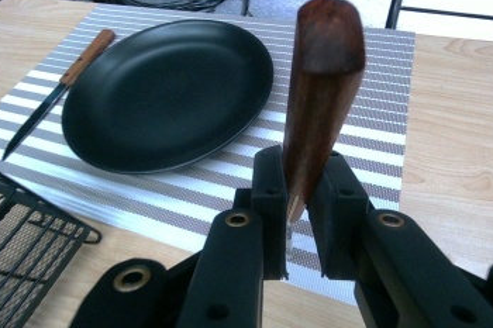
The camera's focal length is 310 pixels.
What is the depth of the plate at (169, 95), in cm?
29.6
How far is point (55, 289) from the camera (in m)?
0.232
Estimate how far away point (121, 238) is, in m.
0.248
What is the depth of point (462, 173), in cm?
24.3
